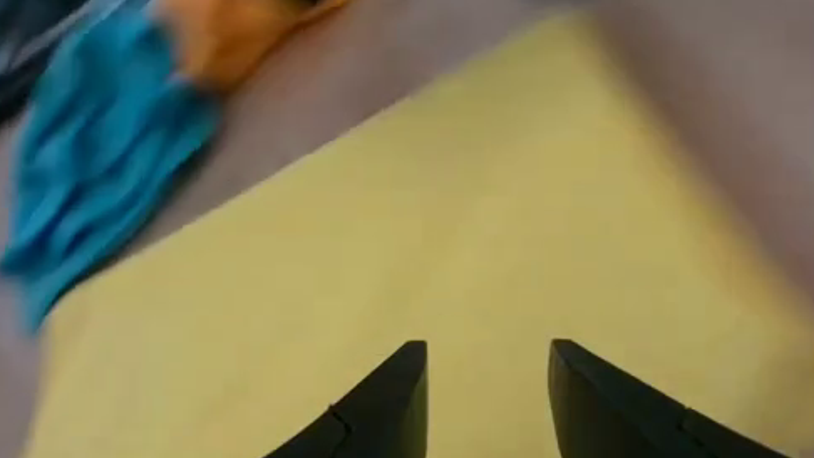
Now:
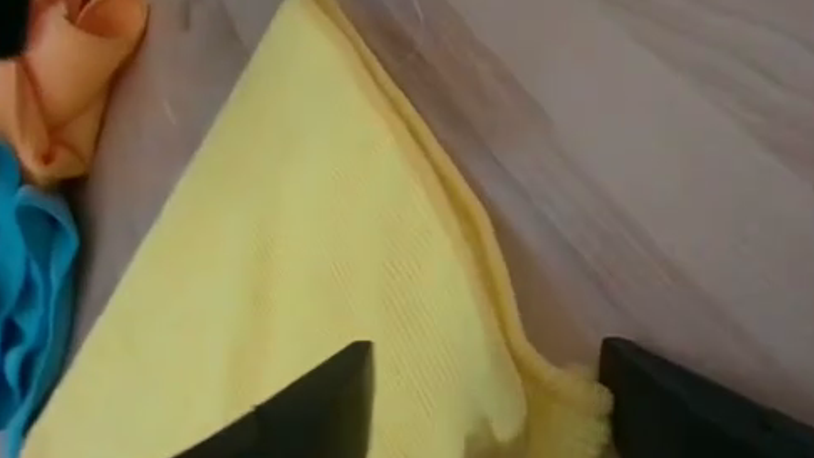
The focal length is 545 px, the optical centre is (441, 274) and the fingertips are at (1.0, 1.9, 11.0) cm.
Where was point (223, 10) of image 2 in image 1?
[443, 15]
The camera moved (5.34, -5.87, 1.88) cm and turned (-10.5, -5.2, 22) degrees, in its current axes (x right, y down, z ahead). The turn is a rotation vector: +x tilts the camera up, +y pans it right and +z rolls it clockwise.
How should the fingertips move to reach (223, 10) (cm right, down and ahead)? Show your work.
Same point in image 1: (443, 15)
Lens distortion: small
Corrected for the turn = (443, 15) rotated by (10.5, 5.2, -22) degrees = (366, -106)
Disparity in x = 366 - 223 = 143 px
Pixels from centre = 366 - 441 = -75 px
Depth = (focal length * move right - pixels from centre * move ahead) / disparity = (545 * 5.34 - (-75) * 1.88) / 143 = (2910.3 - (-141)) / 143 = 3051.3 / 143 = 21.3 cm
Right of the camera = (x - centre x) * depth / focal length = (223 - 441) * 21.3 / 545 = -8.5 cm
Down from the camera = (y - centre y) * depth / focal length = (10 - 274) * 21.3 / 545 = -10.3 cm
Offset = (right, down, depth) - fingertips = (-8.5, -10.3, 21.3) - (1.0, 1.9, 11.0) = (-9.5, -12.2, 10.3) cm
Between the fingers? no
